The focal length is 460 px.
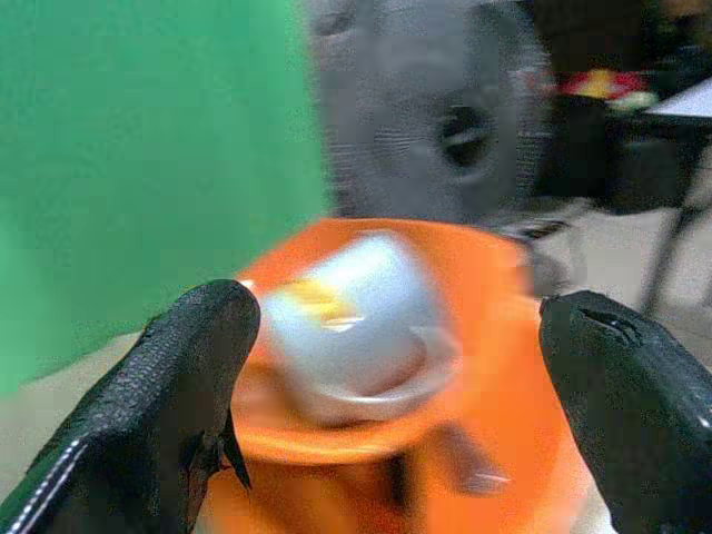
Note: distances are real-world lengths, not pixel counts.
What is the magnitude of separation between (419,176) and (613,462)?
2.000 ft

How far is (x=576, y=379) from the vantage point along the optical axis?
0.282 ft

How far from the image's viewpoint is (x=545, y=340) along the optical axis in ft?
0.327

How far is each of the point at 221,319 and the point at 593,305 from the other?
70mm

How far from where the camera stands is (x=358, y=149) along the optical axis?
2.044 ft

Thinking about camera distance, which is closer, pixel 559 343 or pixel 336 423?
pixel 559 343

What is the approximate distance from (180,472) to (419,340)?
0.474 ft

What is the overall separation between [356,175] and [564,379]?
1.858ft

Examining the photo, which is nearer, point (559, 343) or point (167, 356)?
point (167, 356)

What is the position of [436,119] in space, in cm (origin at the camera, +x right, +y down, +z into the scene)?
(11.0, -20.9, 64.5)

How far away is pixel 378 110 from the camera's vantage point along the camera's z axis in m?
0.616

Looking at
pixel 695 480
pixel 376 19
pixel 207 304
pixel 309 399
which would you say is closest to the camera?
pixel 695 480

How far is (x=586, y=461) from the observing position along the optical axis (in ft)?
0.273

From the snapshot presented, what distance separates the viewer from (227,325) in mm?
86

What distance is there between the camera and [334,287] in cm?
20.4

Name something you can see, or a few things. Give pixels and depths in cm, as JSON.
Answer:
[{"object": "white cup", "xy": [353, 316], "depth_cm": 19.6}]

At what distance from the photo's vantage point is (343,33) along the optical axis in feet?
1.927

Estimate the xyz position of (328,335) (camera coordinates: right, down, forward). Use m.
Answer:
(-0.013, 0.029, 0.193)
